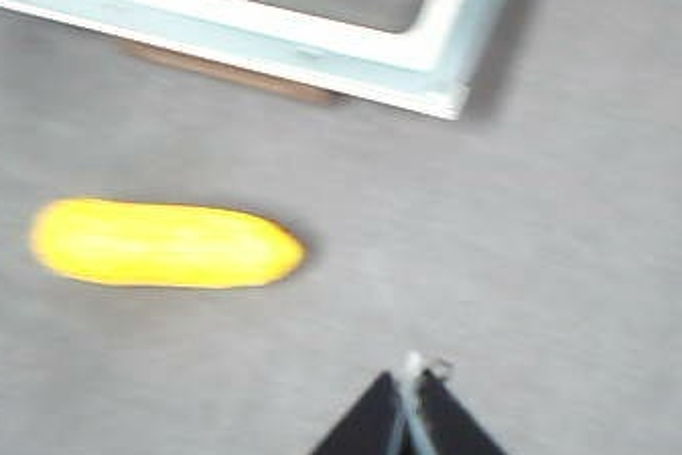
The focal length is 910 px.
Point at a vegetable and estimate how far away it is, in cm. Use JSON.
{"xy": [143, 244], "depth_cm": 46.1}
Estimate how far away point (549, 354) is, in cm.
45.0
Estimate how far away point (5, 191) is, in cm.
53.2
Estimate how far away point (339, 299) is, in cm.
47.6
